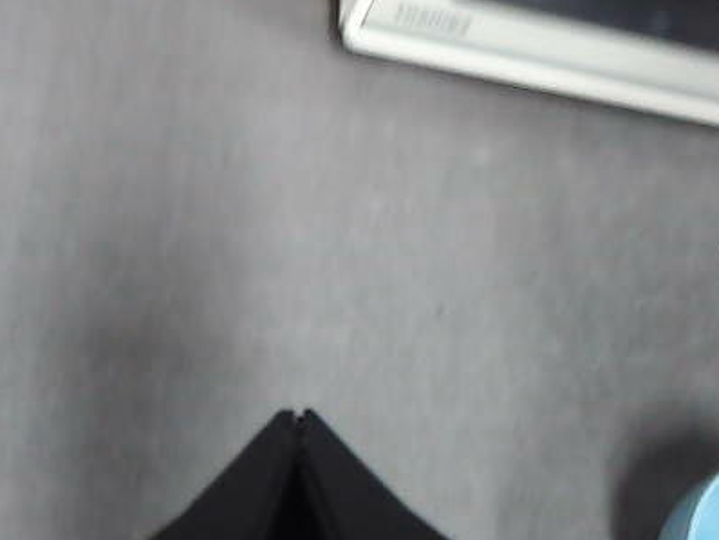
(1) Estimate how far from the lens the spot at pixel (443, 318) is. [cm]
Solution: 41.6 cm
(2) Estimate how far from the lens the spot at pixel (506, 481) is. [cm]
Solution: 39.2 cm
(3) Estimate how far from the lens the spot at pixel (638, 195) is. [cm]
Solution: 49.3 cm
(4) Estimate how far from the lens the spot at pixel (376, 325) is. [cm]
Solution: 40.3 cm
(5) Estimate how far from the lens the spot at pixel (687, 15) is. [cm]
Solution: 43.1 cm
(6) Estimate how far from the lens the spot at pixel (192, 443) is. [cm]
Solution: 35.1 cm
